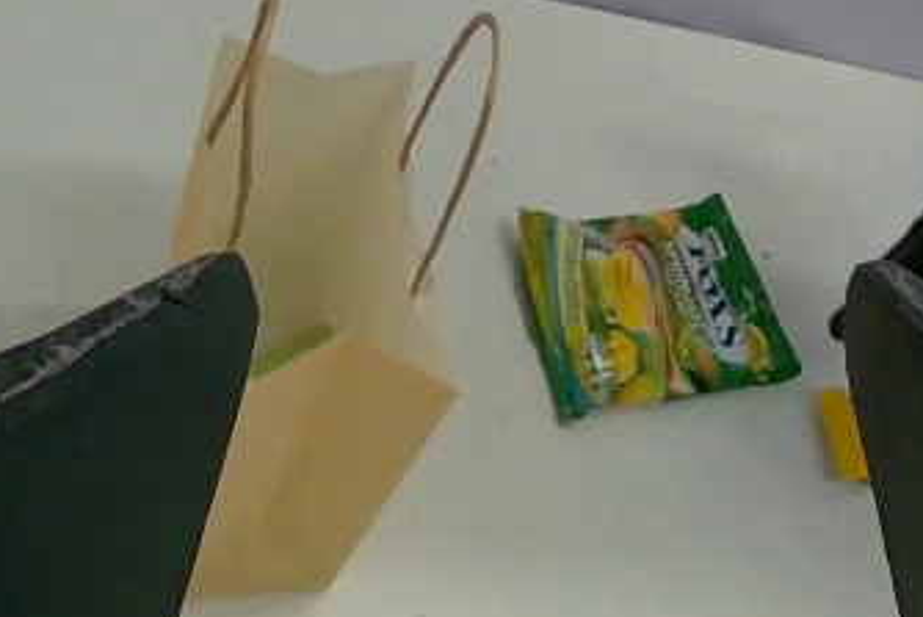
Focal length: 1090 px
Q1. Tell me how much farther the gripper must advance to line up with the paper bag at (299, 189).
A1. 7.5 inches.

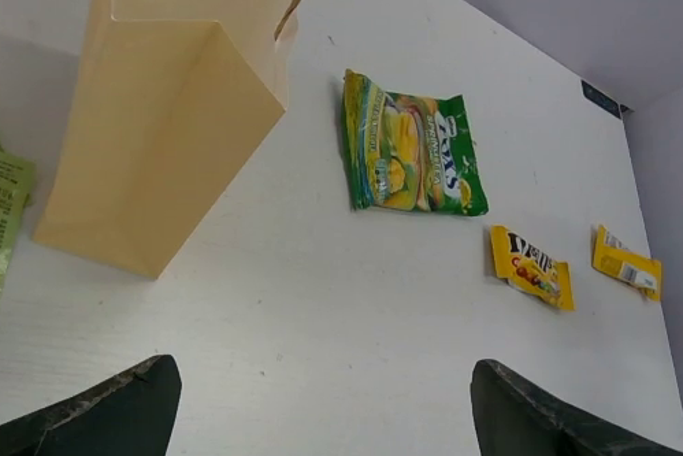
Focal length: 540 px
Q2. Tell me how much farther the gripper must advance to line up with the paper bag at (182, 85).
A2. 5.2 inches.

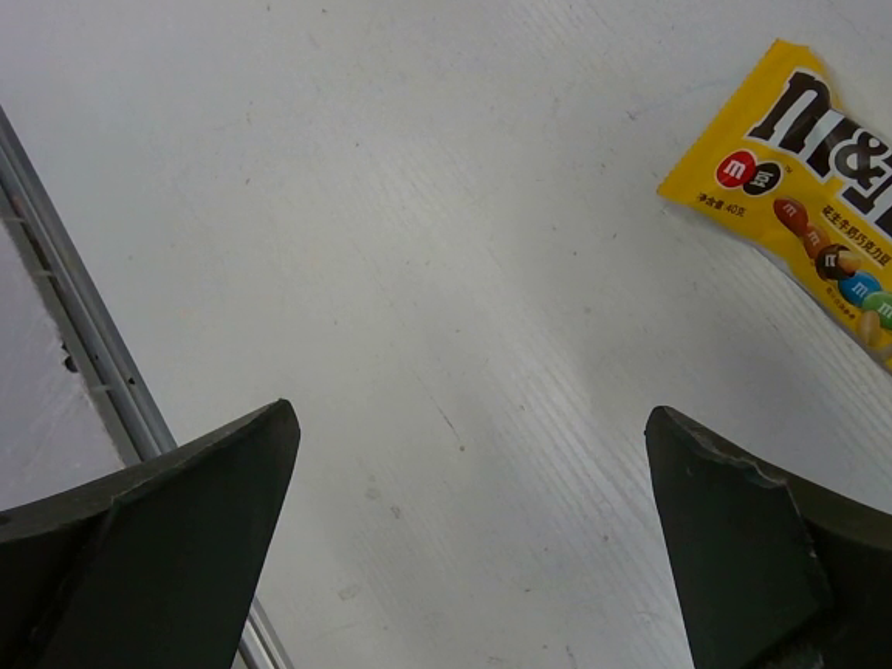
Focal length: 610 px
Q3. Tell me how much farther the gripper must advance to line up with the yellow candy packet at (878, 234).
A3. 2.6 inches.

